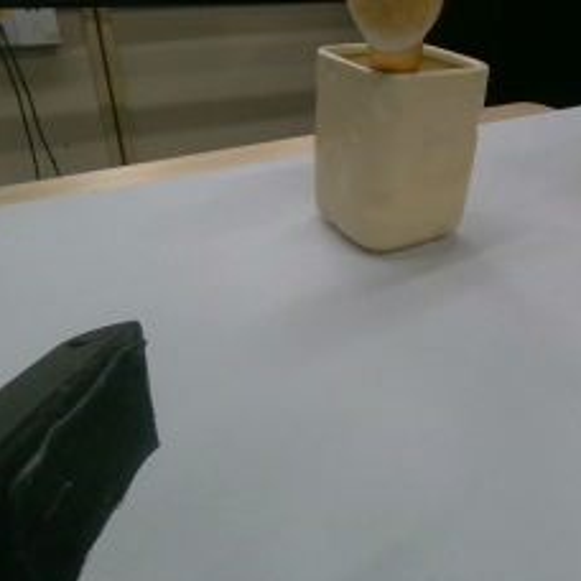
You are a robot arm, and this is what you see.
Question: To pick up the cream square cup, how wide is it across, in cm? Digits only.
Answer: 9.6

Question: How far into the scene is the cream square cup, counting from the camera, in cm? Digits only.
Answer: 29.5

